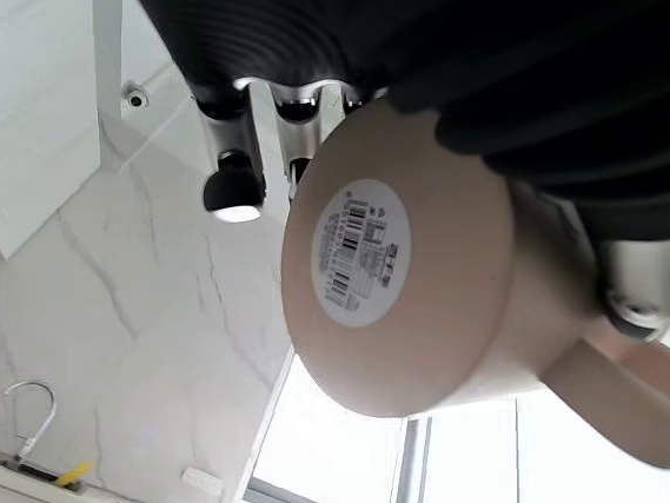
Depth estimate for the point at <71, 270>, please.
A. 0.532 m
B. 0.145 m
C. 1.017 m
D. 0.278 m
C. 1.017 m
Say the depth of the point at <90, 99>.
A. 0.585 m
B. 1.772 m
C. 1.019 m
C. 1.019 m
depth from camera for the point at <147, 227>
A. 4.678 m
B. 2.276 m
C. 1.108 m
D. 0.539 m
C. 1.108 m
How much distance separates the camera from the point at <455, 134>?
A. 0.139 m
B. 0.092 m
C. 0.060 m
C. 0.060 m
Less than 0.8 m between the lens and the point at <244, 270>?
A. No
B. Yes
A. No
Looking at this photo, what's the depth of the point at <253, 275>?
A. 0.595 m
B. 1.135 m
C. 4.131 m
D. 2.166 m
B. 1.135 m
The point at <213, 349> is how far from the camera?
A. 0.515 m
B. 1.026 m
B. 1.026 m
